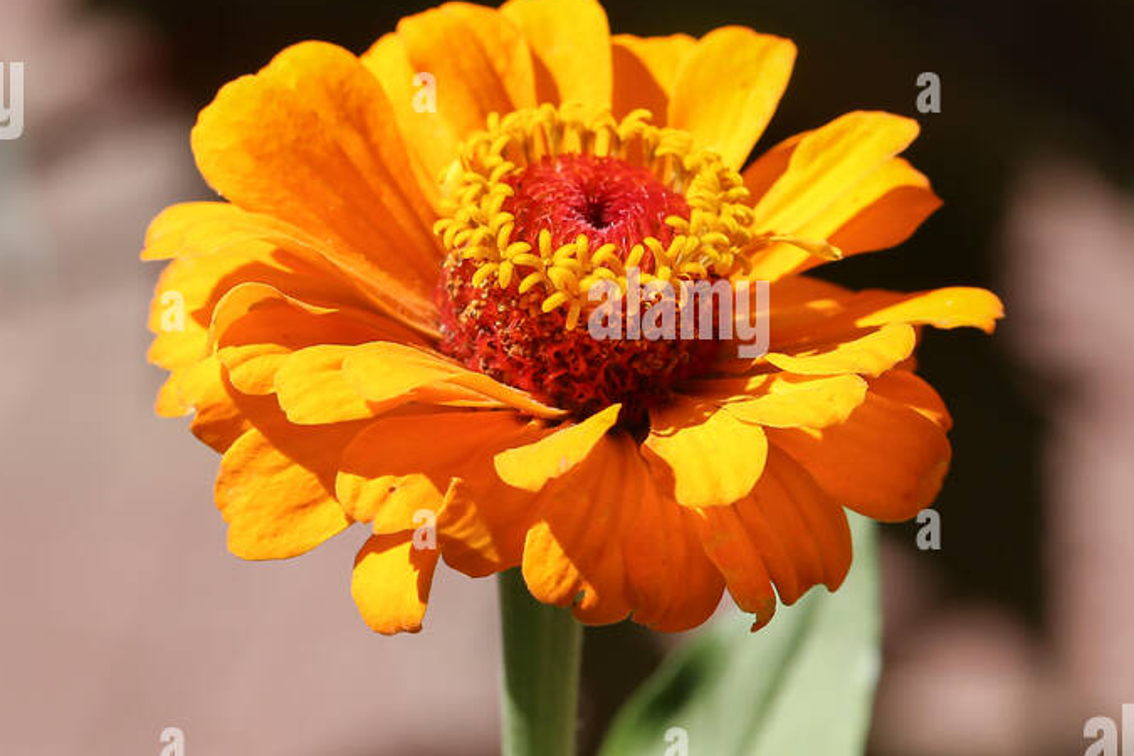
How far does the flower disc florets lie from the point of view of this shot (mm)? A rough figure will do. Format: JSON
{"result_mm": 186}
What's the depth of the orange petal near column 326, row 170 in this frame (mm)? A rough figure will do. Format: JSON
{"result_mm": 190}
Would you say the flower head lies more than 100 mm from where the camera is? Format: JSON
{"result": true}
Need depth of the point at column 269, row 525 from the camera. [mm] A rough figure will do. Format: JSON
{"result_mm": 178}
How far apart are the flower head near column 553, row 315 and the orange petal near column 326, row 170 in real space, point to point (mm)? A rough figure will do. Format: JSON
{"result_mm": 20}
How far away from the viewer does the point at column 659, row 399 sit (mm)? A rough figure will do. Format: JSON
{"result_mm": 190}
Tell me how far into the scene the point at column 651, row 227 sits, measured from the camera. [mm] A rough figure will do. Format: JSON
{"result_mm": 189}
